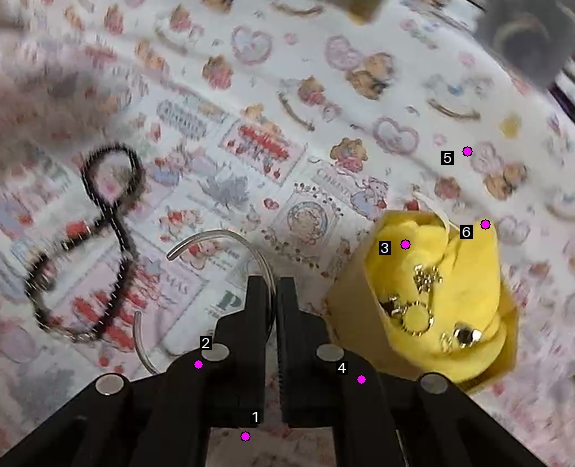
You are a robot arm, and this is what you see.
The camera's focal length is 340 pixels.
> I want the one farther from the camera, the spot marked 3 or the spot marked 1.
the spot marked 3
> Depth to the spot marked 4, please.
73 mm
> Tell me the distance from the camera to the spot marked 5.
221 mm
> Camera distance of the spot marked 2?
76 mm
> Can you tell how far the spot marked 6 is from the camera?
196 mm
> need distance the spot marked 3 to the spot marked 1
150 mm
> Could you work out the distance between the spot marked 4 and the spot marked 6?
172 mm
